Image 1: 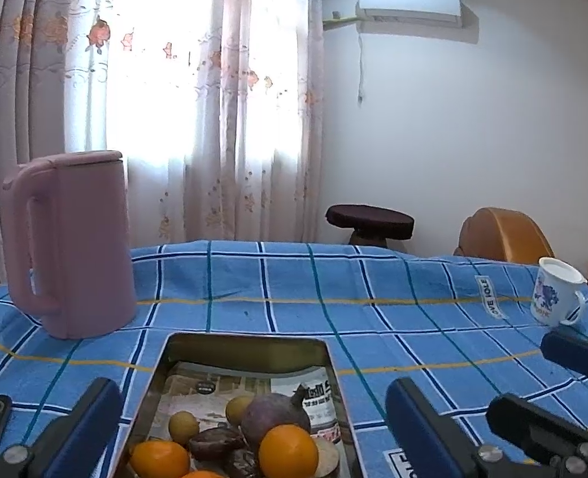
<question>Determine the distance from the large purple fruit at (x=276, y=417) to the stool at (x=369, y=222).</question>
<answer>approx. 79.8 inches</answer>
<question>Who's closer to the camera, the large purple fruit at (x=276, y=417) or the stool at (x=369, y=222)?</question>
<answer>the large purple fruit</answer>
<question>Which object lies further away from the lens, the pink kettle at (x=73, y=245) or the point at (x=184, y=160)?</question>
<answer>the point at (x=184, y=160)</answer>
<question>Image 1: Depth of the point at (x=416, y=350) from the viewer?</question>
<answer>approx. 15.0 inches</answer>
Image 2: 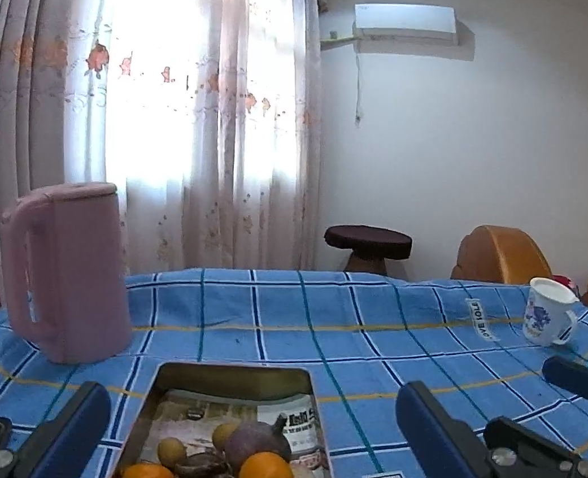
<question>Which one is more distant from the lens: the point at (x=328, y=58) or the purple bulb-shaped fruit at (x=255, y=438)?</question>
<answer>the point at (x=328, y=58)</answer>
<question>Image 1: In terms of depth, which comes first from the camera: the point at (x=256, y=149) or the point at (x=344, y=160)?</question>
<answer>the point at (x=256, y=149)</answer>
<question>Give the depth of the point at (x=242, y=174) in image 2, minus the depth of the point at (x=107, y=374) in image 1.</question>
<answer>58.0 inches</answer>
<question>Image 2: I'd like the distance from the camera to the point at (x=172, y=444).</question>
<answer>approx. 8.6 inches</answer>
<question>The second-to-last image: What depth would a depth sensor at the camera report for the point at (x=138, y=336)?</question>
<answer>approx. 13.9 inches</answer>
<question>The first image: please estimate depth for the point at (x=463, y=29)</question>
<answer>approx. 82.1 inches</answer>
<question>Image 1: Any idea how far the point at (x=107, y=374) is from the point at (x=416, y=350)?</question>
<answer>approx. 13.6 inches</answer>
